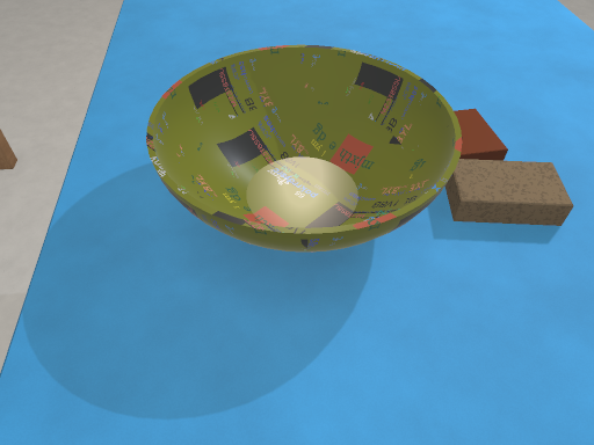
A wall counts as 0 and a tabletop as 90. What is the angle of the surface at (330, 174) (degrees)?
90°
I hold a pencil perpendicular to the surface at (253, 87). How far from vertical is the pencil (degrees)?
58°
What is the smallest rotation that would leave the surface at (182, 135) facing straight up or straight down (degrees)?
57°
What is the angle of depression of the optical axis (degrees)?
47°
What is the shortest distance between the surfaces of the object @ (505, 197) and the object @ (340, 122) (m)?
0.029 m
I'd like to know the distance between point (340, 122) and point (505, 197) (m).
0.126 m
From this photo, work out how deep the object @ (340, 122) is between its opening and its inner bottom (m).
0.061 m
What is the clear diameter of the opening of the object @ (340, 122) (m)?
0.176 m
